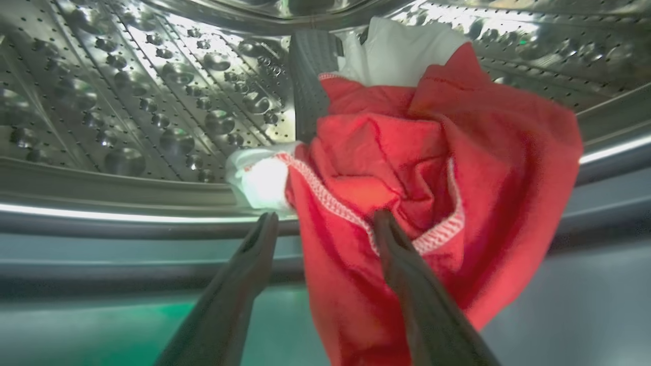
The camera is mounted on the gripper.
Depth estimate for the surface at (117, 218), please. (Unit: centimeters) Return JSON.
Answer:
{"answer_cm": 12.3}
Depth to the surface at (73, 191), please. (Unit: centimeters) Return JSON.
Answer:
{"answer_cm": 12.3}
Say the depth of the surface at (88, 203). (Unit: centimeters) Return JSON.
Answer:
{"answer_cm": 12.0}
